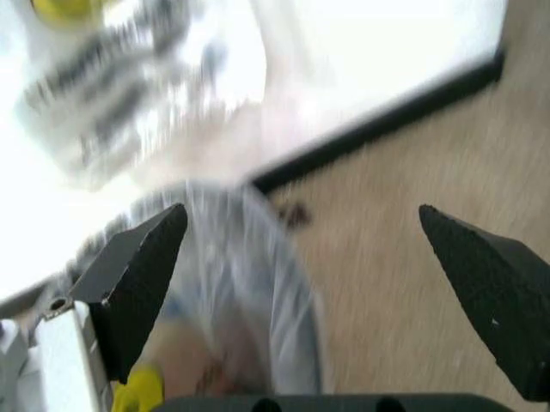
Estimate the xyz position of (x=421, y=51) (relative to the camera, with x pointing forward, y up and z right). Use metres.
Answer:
(0.425, 0.183, 0.232)

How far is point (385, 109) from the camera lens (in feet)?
1.558

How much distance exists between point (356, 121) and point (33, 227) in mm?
612

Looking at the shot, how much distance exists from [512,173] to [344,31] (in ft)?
0.944

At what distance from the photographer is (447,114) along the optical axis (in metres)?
0.486

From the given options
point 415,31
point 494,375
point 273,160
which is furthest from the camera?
point 273,160

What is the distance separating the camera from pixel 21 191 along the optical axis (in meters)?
0.472

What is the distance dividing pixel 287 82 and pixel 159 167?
0.798ft

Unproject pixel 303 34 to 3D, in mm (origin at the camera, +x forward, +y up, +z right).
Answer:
(388, 183, 45)

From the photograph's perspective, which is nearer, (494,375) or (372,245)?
(494,375)

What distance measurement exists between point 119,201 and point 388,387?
1.608ft

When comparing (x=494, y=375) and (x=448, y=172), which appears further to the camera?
(x=448, y=172)

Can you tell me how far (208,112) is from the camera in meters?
0.390

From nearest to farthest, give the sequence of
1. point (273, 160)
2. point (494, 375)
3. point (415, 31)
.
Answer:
point (494, 375) < point (415, 31) < point (273, 160)

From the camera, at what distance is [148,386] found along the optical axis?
251 millimetres

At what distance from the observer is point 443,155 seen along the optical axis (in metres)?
0.452

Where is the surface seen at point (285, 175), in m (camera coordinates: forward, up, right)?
(0.527, 0.047, 0.027)

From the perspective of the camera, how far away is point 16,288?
614 mm

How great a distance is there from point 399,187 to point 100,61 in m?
0.451

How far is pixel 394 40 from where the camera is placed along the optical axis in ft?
1.346

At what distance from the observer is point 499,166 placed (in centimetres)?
40.9

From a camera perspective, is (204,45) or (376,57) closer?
(204,45)

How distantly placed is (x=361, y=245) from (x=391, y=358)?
0.428 ft
